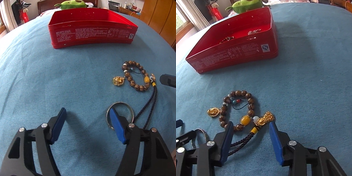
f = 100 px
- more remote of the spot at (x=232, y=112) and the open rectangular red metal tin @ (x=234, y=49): open rectangular red metal tin @ (x=234, y=49)
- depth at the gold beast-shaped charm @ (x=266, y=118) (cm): 15.2
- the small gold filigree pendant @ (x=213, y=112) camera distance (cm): 18.1
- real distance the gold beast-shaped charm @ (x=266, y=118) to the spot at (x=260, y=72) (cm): 9.7
